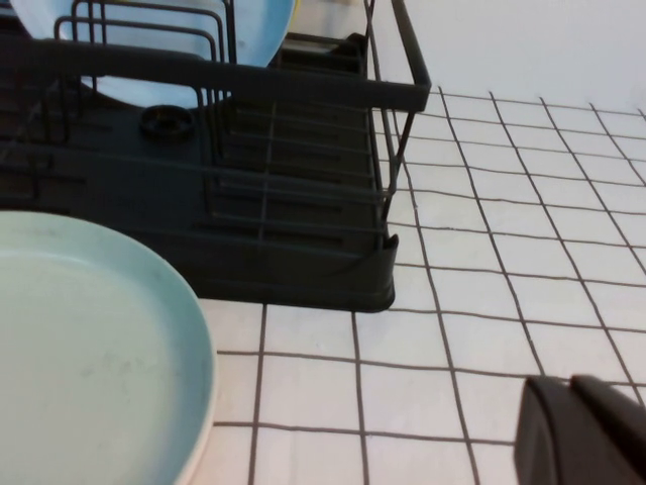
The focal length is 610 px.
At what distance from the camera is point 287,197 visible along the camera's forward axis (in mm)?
393

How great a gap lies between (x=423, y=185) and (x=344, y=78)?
0.722 ft

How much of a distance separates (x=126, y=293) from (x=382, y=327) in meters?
0.139

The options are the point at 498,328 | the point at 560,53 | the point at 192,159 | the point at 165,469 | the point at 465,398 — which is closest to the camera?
the point at 165,469

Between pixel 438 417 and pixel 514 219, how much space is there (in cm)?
19.8

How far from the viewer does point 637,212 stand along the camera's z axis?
476mm

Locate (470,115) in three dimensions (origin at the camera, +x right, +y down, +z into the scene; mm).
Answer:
(143, -123, 562)

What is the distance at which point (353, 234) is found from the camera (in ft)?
1.215

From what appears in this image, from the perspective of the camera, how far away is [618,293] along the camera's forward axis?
0.399 m

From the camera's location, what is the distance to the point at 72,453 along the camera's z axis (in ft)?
0.816

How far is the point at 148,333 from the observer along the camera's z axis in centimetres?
29.2

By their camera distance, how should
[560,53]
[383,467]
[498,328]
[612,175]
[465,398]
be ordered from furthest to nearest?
[560,53]
[612,175]
[498,328]
[465,398]
[383,467]

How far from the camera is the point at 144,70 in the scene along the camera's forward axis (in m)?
0.259

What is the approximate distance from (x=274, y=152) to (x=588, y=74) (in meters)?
0.345

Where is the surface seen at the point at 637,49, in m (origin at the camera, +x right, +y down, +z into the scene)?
(0.304, -0.189, 0.579)

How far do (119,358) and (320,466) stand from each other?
10.4 cm

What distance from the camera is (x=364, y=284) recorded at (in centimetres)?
34.2

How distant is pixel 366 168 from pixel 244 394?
8.33 inches

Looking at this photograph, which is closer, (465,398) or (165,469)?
(165,469)

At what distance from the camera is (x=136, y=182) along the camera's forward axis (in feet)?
1.255

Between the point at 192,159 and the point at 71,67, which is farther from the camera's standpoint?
the point at 192,159

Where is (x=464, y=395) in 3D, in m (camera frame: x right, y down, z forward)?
(0.078, 0.076, 0.318)
